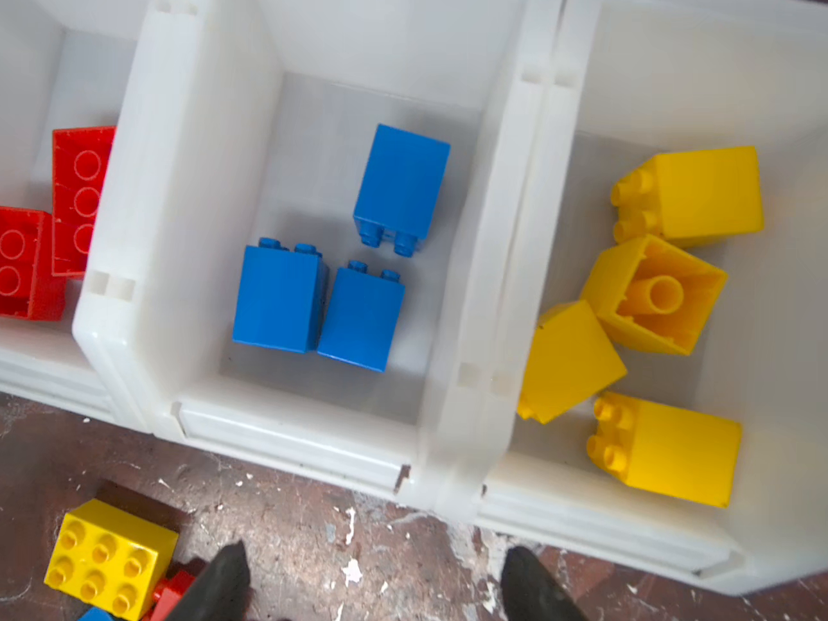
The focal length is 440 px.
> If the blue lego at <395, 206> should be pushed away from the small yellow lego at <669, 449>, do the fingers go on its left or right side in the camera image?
right
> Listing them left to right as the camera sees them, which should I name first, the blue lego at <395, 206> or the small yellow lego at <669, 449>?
the blue lego
